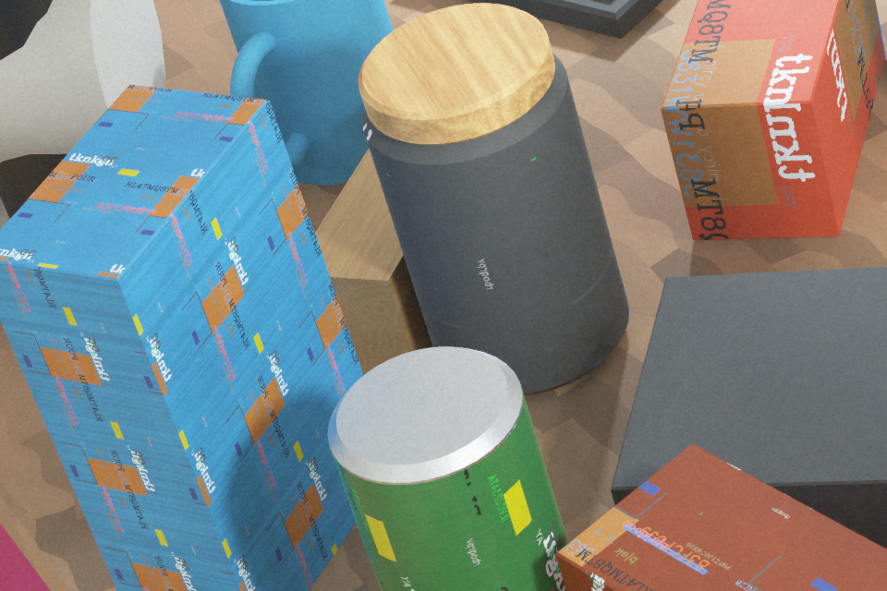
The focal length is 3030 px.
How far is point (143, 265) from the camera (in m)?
1.003
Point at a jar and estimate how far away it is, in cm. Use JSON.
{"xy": [493, 192], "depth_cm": 110.8}
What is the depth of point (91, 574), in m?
1.156
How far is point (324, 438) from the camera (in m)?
1.114
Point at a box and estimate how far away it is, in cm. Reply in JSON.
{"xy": [771, 114], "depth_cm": 117.3}
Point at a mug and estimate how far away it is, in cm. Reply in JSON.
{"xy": [309, 75], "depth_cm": 128.4}
